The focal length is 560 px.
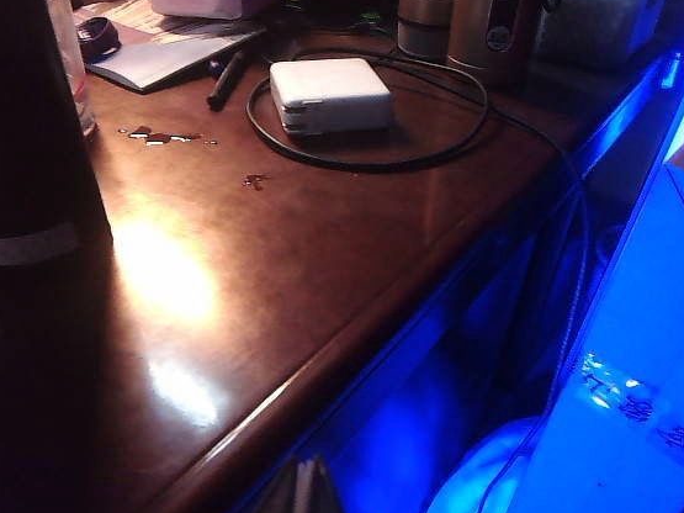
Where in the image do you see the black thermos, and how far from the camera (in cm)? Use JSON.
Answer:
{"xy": [17, 116], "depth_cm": 23.3}

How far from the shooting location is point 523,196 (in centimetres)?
36.1

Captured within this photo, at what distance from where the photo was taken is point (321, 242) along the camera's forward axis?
12.12 inches

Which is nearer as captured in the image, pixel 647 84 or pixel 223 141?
pixel 223 141

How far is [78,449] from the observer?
20.7 cm

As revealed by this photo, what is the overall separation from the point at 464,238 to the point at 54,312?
0.21 metres

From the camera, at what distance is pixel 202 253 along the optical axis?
0.30 meters

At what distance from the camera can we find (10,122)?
0.762 feet

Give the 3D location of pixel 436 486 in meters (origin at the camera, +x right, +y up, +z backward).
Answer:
(0.149, -0.359, -0.881)

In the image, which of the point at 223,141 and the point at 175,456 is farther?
the point at 223,141

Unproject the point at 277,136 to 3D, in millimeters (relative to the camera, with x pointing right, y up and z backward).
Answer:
(-46, 86, -399)

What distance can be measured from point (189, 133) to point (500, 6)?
26.4cm

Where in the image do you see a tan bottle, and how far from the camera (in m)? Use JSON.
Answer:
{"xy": [494, 17], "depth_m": 0.450}

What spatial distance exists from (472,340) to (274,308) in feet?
1.76

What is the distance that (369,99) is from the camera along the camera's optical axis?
15.59 inches

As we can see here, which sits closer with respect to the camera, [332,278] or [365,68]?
[332,278]

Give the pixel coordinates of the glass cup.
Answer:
[64,58]

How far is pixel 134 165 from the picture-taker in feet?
1.19

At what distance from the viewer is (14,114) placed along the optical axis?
0.23 metres

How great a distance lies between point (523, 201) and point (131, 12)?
449 millimetres
